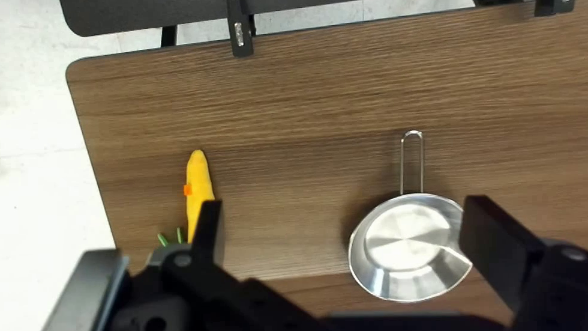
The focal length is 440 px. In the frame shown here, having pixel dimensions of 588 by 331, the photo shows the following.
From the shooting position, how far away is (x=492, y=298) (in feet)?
1.78

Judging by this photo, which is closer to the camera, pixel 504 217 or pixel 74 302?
pixel 74 302

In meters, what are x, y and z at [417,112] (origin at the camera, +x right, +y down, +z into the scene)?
(0.120, -0.052, 0.439)

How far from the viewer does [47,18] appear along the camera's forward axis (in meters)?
1.05

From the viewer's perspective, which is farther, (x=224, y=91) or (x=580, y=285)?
(x=224, y=91)

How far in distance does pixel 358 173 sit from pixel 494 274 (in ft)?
1.05

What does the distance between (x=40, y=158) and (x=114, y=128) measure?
0.93 metres

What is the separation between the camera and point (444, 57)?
1.367 ft

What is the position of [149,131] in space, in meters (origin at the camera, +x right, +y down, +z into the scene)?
(-0.147, -0.034, 0.439)

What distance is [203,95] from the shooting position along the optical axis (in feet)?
1.39

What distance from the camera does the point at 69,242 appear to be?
51.65 inches

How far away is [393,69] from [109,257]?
0.36 metres

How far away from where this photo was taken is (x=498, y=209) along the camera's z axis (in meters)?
0.15

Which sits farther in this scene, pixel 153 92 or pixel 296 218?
pixel 296 218

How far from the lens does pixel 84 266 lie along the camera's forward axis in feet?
0.35

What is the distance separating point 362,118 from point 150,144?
0.22 meters

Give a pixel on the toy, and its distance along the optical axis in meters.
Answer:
(199, 186), 0.426 meters

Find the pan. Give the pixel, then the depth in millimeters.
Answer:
(406, 240), 494 millimeters

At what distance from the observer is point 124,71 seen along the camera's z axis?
0.41m
